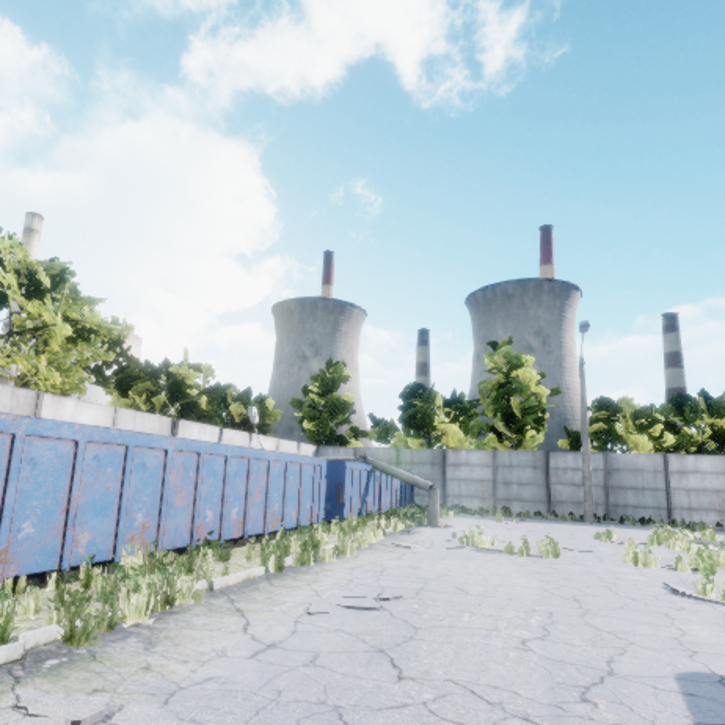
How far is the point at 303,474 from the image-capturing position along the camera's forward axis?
14611 millimetres

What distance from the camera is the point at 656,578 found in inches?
406

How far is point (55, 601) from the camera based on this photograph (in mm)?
5312

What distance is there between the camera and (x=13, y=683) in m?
3.67

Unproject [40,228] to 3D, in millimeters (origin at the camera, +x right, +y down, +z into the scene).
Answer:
(-31379, -12823, 47632)

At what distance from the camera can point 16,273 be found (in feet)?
56.3

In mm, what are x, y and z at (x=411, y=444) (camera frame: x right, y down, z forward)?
(3395, 5969, 35420)

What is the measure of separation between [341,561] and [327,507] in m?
7.37

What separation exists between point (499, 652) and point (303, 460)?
390 inches

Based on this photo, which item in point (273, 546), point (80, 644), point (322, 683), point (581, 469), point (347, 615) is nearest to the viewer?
point (322, 683)

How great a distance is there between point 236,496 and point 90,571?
14.7 feet

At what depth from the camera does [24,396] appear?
1341 centimetres

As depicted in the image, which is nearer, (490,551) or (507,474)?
(490,551)

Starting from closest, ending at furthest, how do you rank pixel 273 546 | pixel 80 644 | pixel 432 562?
1. pixel 80 644
2. pixel 273 546
3. pixel 432 562

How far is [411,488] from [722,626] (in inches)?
850

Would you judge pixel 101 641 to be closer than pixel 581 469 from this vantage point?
Yes

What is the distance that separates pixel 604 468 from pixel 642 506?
102 inches

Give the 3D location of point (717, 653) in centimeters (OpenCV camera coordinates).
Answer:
(387, 321, 558)

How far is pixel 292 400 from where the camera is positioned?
36.6 meters

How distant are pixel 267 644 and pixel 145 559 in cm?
423

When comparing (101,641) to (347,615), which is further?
(347,615)

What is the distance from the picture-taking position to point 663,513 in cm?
2694

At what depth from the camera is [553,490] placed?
28.6 meters
